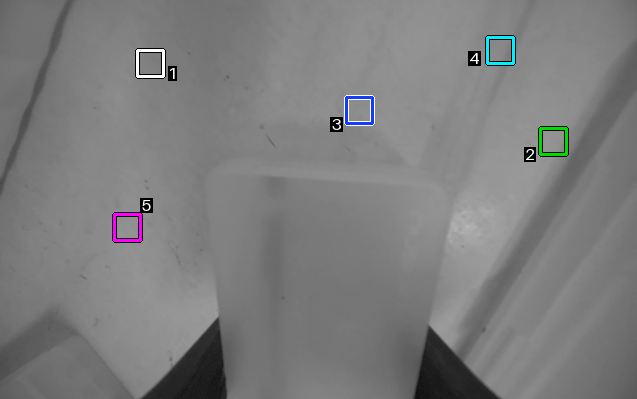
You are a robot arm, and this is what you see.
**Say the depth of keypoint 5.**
The camera is 11.3 cm from keypoint 5.

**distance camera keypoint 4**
I'd estimate 7.1 cm.

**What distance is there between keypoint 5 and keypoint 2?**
roughly 18.2 cm

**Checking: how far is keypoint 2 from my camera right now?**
Close to 7.4 cm.

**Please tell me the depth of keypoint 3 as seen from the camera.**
Somewhere near 8.2 cm.

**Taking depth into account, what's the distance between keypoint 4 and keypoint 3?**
Roughly 4.6 cm.

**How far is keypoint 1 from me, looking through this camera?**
Close to 9.1 cm.

